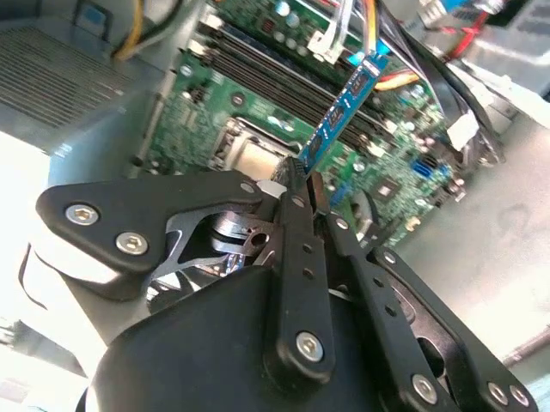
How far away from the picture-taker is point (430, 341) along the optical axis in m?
0.099

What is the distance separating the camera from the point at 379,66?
0.476ft

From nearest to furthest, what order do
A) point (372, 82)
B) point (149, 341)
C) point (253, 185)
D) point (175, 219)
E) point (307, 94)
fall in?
point (149, 341) → point (175, 219) → point (253, 185) → point (372, 82) → point (307, 94)

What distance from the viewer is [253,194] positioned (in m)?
0.119

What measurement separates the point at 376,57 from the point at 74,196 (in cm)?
12.9

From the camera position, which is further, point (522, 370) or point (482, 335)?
point (482, 335)

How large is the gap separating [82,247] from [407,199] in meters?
0.285

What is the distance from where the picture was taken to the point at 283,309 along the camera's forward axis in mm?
72

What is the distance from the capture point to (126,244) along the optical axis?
74mm

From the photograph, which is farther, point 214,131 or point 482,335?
point 214,131

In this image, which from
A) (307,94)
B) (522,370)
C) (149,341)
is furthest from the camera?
(307,94)

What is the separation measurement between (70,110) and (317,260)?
0.154 metres

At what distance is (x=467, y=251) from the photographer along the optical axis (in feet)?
0.836

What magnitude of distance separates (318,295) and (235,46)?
20.8cm

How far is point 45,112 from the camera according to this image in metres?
0.161

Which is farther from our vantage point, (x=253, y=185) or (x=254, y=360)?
(x=253, y=185)

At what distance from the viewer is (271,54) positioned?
23.2 centimetres

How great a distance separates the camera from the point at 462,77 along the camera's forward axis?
20.4 cm

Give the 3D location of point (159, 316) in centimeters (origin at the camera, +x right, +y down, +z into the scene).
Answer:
(-2.3, 2.2, 6.7)

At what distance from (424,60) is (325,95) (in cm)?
8.0

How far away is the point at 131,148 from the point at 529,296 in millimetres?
298

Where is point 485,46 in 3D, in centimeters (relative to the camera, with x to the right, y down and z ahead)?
(10.9, -8.0, 17.2)

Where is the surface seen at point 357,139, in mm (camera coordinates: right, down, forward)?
(67, -51, 272)
